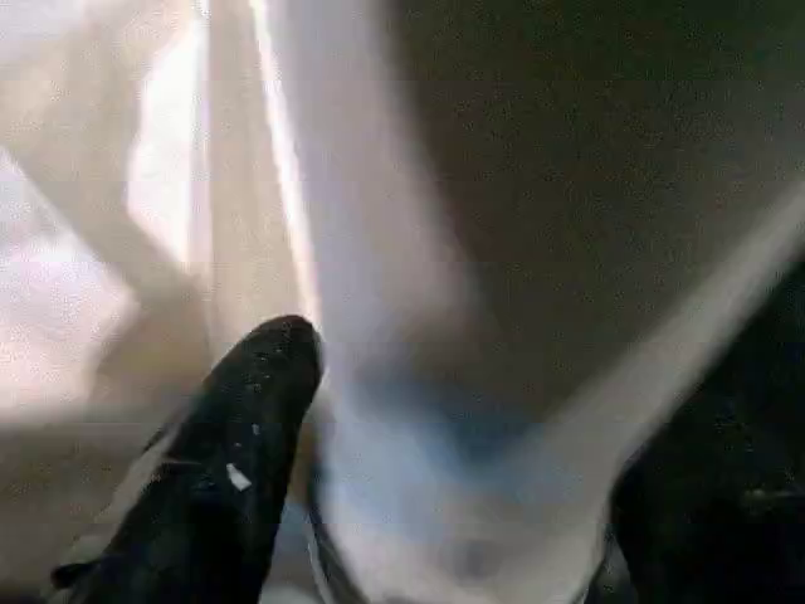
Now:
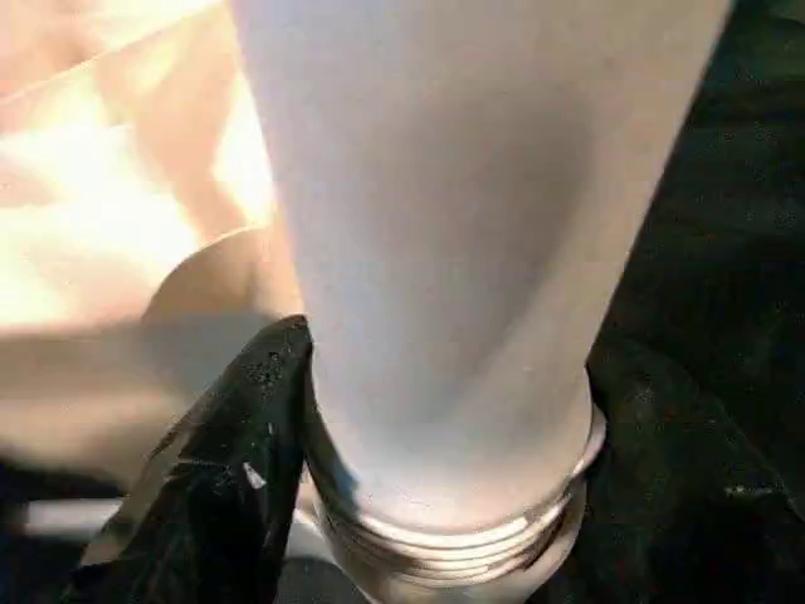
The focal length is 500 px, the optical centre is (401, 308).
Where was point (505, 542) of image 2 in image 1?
out of view
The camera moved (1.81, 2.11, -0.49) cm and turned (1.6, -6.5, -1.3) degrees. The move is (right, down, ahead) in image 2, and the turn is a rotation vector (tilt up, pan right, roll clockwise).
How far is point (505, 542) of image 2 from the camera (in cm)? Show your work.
Match in image 1: out of view, so can't triangulate
Estimated depth ≈ 7.8 cm
